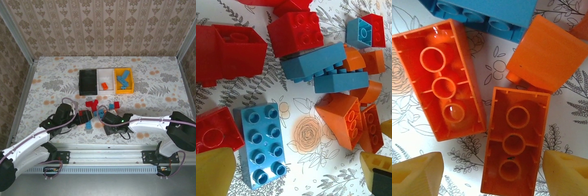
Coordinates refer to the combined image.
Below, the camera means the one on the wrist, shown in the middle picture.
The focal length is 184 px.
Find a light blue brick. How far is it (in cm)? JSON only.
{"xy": [261, 146], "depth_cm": 14.6}
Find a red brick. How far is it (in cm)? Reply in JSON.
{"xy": [202, 137], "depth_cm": 11.7}
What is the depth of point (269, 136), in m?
0.150
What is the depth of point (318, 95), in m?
0.215
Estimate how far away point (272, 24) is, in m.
0.168
